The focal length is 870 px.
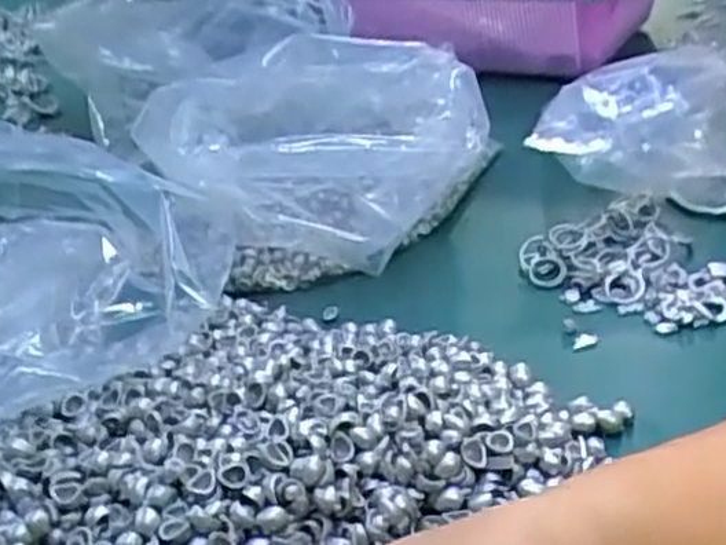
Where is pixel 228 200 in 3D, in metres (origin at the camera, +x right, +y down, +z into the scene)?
(-0.075, -0.041, 0.488)

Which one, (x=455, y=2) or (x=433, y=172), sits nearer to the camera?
(x=433, y=172)

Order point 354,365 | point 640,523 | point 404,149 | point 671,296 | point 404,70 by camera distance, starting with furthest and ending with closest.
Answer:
point 404,70 > point 404,149 > point 671,296 > point 354,365 > point 640,523

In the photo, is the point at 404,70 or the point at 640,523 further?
the point at 404,70

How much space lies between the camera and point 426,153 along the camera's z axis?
51.5 cm

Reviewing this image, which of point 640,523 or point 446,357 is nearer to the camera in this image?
point 640,523

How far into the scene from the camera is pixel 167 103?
53.3 cm

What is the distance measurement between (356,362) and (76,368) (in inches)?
6.23

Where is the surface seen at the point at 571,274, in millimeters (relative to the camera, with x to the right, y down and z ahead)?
(116, 1, 489)

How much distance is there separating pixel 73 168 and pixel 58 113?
16.50 inches

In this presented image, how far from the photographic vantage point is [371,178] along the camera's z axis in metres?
0.517

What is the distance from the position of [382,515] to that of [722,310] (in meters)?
0.220

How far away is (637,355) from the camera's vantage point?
43.4cm

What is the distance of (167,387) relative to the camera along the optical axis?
1.309 ft

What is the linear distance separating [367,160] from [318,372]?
151 mm

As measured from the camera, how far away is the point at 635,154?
52.4 centimetres

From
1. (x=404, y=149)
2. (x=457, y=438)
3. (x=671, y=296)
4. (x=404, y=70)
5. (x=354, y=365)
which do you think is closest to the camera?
(x=457, y=438)

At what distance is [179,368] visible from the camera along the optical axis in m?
0.434

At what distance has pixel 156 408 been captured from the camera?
374mm

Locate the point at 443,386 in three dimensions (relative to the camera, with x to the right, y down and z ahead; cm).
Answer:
(3.6, 5.1, 39.6)

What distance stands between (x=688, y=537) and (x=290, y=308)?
0.941ft

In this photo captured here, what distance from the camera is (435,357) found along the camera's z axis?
16.71 inches

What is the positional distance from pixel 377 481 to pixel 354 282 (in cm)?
18.6
